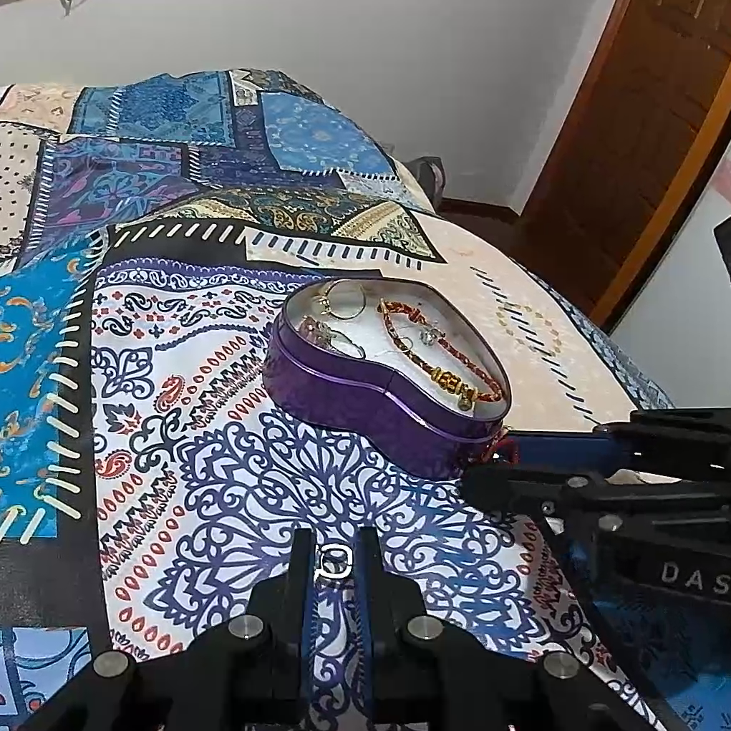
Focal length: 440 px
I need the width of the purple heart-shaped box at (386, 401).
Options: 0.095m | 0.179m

0.095m

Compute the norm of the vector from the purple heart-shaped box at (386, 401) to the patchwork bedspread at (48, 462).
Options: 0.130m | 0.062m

0.130m

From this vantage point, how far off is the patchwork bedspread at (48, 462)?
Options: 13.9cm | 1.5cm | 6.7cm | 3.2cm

13.9cm

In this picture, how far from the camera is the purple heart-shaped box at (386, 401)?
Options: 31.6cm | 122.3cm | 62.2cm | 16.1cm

16.1cm

